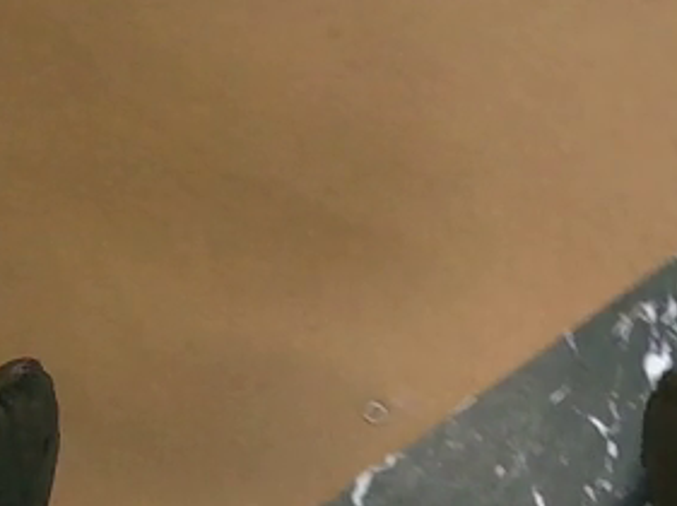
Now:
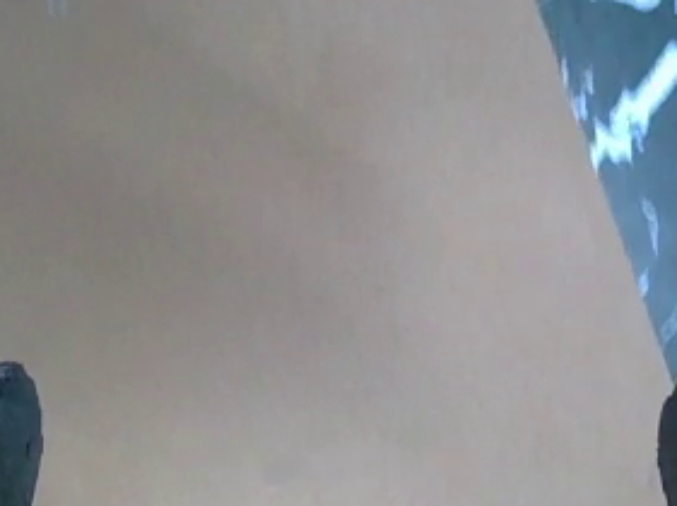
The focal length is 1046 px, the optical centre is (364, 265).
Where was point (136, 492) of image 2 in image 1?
out of view
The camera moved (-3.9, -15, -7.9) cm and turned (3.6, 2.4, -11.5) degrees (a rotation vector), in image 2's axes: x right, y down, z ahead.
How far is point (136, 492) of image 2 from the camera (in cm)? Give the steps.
In image 1: out of view, so can't triangulate
Depth ≈ 25.7 cm
